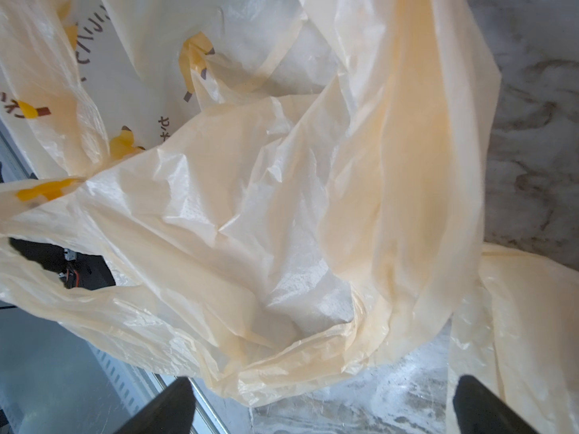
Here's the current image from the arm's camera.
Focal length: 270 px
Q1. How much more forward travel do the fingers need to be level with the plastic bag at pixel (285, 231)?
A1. 9.1 cm.

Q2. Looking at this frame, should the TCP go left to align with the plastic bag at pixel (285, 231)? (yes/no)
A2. Yes.

